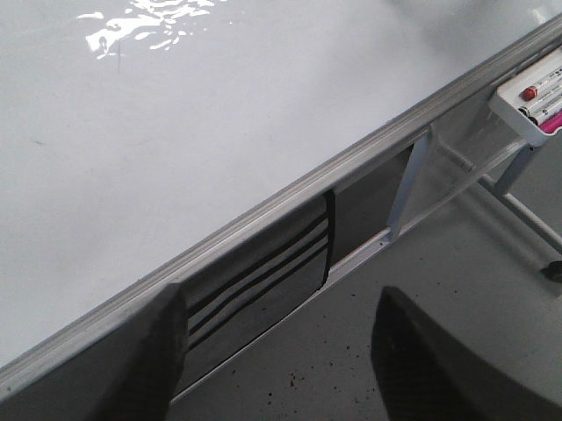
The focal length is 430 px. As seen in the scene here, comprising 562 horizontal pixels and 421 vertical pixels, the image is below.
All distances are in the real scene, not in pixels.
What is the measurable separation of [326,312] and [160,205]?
91.4 centimetres

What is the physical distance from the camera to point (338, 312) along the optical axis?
3.649 ft

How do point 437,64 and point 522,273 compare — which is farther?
point 522,273

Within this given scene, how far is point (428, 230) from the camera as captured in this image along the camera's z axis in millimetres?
1216

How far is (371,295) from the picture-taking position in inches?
44.54

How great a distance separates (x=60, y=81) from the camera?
22.9cm

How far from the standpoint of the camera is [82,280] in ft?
0.866

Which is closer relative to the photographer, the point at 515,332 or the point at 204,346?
the point at 204,346

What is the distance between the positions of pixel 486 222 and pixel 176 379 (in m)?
1.267

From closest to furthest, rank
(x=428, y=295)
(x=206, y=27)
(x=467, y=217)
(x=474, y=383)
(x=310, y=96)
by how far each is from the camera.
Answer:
(x=474, y=383) → (x=206, y=27) → (x=310, y=96) → (x=428, y=295) → (x=467, y=217)

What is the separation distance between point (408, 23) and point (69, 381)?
12.47 inches

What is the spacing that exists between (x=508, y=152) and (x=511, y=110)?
0.319 metres

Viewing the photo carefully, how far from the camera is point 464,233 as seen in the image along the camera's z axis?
120.6 centimetres

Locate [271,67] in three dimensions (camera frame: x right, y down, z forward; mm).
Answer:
(-6, -81, 281)

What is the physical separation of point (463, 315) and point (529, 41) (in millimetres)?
874

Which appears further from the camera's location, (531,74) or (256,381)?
(256,381)

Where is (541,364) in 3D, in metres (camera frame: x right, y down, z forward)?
(0.609, 0.402, 1.023)

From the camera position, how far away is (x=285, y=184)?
31.1 centimetres

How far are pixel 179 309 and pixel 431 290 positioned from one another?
3.710 feet

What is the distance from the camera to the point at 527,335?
106.0 cm

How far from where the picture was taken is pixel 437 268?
3.798 ft

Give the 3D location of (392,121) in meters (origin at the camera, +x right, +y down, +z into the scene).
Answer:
(0.087, -0.056, 0.338)

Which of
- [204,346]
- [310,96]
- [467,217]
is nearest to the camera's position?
[310,96]
